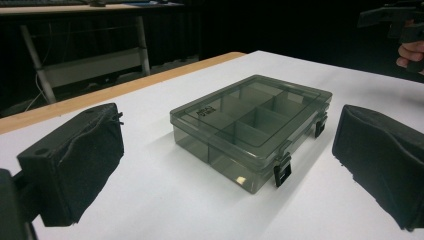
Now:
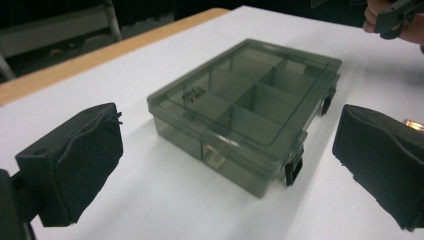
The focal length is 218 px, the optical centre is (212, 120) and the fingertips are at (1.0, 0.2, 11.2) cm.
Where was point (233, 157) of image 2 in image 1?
[230, 155]
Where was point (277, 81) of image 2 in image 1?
[277, 107]
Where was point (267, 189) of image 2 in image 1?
[259, 187]
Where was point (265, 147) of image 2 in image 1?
[255, 148]
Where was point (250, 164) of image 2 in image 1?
[243, 160]
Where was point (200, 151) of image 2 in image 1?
[207, 154]
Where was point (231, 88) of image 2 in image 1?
[238, 110]
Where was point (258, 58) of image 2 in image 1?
[262, 89]
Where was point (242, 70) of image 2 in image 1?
[248, 97]
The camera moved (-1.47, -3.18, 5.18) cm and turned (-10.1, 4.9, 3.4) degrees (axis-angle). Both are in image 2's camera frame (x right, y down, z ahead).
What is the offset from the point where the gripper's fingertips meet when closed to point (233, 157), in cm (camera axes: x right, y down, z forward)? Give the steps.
In image 1: (230, 155)
Lens distortion: small
Corrected for the turn = (230, 155) rotated by (10.1, -4.9, -3.4) degrees = (212, 116)
Parallax in y = 116 - 157 = -41 px
Pixels from centre = 116 - 120 = -4 px
Depth = (focal length × move down - pixels from centre × move ahead) / parallax = (218 × (-3.18) - (-4) × 5.18) / (-41) = (-693.24 - (-20.72)) / (-41) = -672.52 / (-41) = 16.4 cm
Right of the camera = (x - centre x) × depth / focal length = (233 - 212) × 16.4 / 218 = 1.6 cm
Down from the camera = (y - centre y) × depth / focal length = (157 - 120) × 16.4 / 218 = 2.8 cm
From the fingertips = (right, down, depth) - fingertips = (1.6, 2.8, 16.4) - (1.0, 0.2, 11.2) = (0.6, 2.6, 5.2) cm
Would the fingertips close on that exact spot? no
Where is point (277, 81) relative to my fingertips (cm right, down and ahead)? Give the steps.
In image 1: (277, 107)
Lens distortion: small
Corrected for the turn = (277, 107) rotated by (10.1, -4.9, -3.4) degrees = (257, 65)
Parallax in x = 257 - 277 = -20 px
Pixels from centre = 257 - 212 = 45 px
Depth = (focal length × move right - pixels from centre × move ahead) / parallax = (218 × (-1.47) - 45 × 5.18) / (-20) = (-320.46 - 233.1) / (-20) = -553.56 / (-20) = 27.7 cm
Right of the camera = (x - centre x) × depth / focal length = (277 - 212) × 27.7 / 218 = 8.3 cm
Down from the camera = (y - centre y) × depth / focal length = (81 - 120) × 27.7 / 218 = -5.0 cm
From the fingertips = (right, down, depth) - fingertips = (8.3, -5.0, 27.7) - (1.0, 0.2, 11.2) = (7.3, -5.2, 16.5) cm
Would the fingertips close on that exact spot? no
